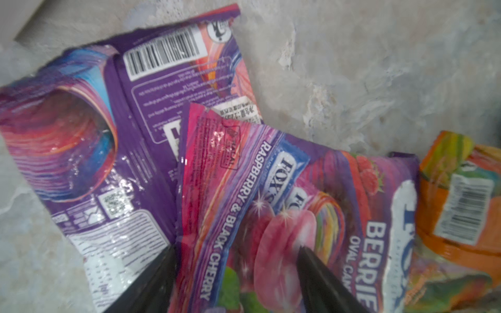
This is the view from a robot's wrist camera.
Figure out the distance from the fingertips to the purple pouch near (89, 135).
A: 15.8 centimetres B: 5.4 centimetres C: 9.2 centimetres D: 3.1 centimetres
-> C
